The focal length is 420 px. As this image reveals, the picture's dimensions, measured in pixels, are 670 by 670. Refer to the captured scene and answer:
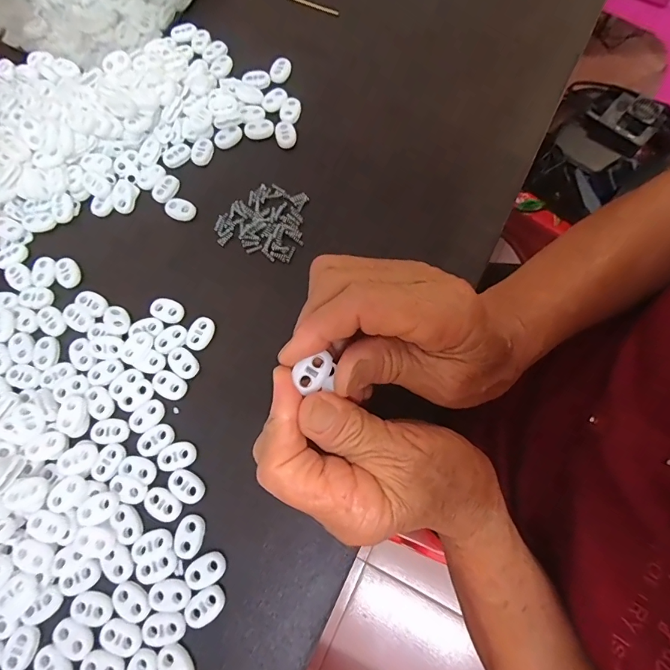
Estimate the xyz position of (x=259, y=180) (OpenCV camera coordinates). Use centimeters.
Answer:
(-5.8, -11.7, 31.7)

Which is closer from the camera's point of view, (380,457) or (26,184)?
(380,457)

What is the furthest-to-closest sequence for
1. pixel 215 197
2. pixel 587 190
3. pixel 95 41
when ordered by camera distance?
pixel 587 190
pixel 95 41
pixel 215 197

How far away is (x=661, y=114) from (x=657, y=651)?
2.382 ft

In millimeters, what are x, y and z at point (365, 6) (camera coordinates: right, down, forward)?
(27, -288, 368)

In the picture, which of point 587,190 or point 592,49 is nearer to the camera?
point 587,190

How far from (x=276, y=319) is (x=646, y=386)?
21.7 centimetres

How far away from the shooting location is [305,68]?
1.140 ft

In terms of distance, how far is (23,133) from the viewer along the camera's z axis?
0.30 metres

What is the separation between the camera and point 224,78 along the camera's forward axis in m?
0.34

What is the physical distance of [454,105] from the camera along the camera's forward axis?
34.9cm

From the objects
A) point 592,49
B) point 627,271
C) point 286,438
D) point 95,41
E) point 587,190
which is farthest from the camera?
point 592,49

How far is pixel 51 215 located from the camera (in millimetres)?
303

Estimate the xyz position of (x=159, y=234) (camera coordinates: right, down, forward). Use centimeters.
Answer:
(-12.7, -7.3, 30.2)

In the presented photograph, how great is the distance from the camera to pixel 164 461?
0.817ft

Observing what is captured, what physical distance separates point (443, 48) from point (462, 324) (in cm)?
31.2

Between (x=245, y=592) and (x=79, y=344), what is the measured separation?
0.18 metres

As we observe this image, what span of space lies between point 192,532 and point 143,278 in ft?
0.55

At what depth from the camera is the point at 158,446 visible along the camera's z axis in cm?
25.2

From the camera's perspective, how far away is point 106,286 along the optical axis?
0.952ft

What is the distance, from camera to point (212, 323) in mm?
277

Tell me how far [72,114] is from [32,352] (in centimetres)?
17.3

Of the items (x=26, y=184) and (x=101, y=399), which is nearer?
(x=101, y=399)
